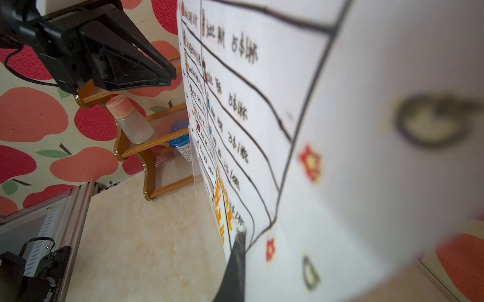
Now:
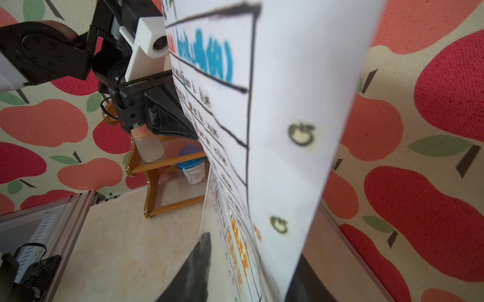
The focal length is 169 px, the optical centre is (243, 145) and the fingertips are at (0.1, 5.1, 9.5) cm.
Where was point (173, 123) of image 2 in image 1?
[131, 72]
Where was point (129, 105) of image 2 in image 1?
[69, 50]
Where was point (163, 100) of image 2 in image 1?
[113, 39]
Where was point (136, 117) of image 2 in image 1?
[78, 69]
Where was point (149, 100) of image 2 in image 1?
[90, 41]
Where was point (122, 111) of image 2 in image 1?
[60, 61]
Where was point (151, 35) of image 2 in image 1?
out of view
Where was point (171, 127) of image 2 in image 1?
[131, 78]
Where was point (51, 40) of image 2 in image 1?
out of view
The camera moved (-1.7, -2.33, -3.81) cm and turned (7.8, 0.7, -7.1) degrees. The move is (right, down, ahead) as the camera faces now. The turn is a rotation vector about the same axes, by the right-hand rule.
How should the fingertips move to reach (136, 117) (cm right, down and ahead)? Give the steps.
In image 1: (78, 69)
Lens distortion: small
With the camera's turn undone = (78, 69) rotated by (-7.8, -0.7, 7.1) degrees = (92, 76)
Disparity in x = 92 − 136 = -44 px
Pixels from centre = 92 − 243 = -151 px
Depth = (focal length × move right − pixels from centre × move ahead) / disparity = (169 × (-1.7) − (-151) × (-3.81)) / (-44) = (-287.3 − 575.31) / (-44) = -862.61 / (-44) = 19.6 cm
Right of the camera = (x − centre x) × depth / focal length = (136 − 243) × 19.6 / 169 = -12.4 cm
Down from the camera = (y − centre y) × depth / focal length = (117 − 145) × 19.6 / 169 = -3.2 cm
From the fingertips = (right, down, depth) − fingertips = (-12.4, -3.2, 19.6) − (0.1, 5.1, 9.5) = (-12.5, -8.3, 10.1) cm
Would the fingertips close on that exact spot? no
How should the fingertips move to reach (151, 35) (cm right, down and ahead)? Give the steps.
In image 1: out of view, so can't triangulate
Depth ≈ 14.1 cm
Right of the camera ≈ -7.7 cm
Down from the camera ≈ -8.6 cm
From the fingertips = (right, down, depth) − fingertips = (-7.7, -8.6, 14.1) − (0.1, 5.1, 9.5) = (-7.8, -13.7, 4.6) cm
Would the fingertips close on that exact spot? no
